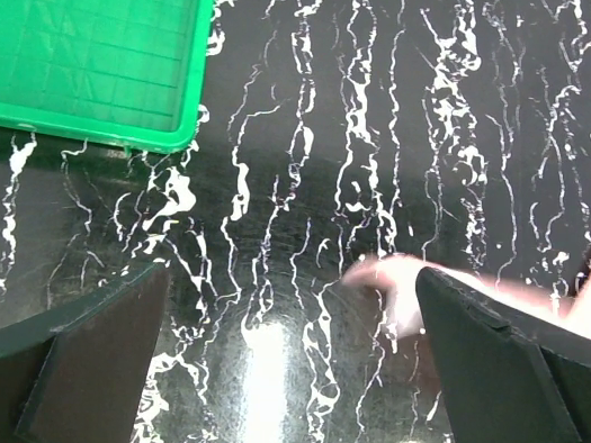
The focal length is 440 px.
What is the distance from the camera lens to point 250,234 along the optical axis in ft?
1.261

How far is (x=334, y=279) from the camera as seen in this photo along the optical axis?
1.304ft

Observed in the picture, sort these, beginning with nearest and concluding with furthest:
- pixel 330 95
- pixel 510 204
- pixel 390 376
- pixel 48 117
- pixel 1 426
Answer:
pixel 1 426 → pixel 48 117 → pixel 390 376 → pixel 330 95 → pixel 510 204

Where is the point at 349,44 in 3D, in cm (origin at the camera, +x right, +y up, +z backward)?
(5.6, 18.3, -44.9)

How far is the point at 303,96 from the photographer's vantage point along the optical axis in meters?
0.424

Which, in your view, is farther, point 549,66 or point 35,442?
point 549,66

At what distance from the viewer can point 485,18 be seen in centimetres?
50.8

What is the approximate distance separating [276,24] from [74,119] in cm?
22.4

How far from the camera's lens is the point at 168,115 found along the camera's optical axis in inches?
15.03

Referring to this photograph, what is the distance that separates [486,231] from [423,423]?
200mm

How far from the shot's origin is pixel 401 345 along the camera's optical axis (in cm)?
40.3

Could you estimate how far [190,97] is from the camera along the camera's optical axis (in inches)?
12.91

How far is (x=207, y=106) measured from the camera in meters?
0.396

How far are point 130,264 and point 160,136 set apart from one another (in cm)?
10.9

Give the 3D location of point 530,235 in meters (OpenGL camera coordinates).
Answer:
(0.252, -0.015, -0.466)

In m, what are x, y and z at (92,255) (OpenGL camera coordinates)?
(-0.161, -0.027, -0.347)

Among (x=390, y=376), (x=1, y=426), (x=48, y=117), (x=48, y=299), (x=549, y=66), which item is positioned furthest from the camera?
(x=549, y=66)

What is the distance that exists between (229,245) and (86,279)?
11.5 centimetres

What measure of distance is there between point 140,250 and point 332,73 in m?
0.250

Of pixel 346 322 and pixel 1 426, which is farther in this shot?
pixel 346 322

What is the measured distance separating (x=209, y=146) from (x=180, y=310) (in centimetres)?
14.4

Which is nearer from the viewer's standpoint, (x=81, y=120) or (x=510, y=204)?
(x=81, y=120)

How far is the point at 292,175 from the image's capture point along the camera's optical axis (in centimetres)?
40.5
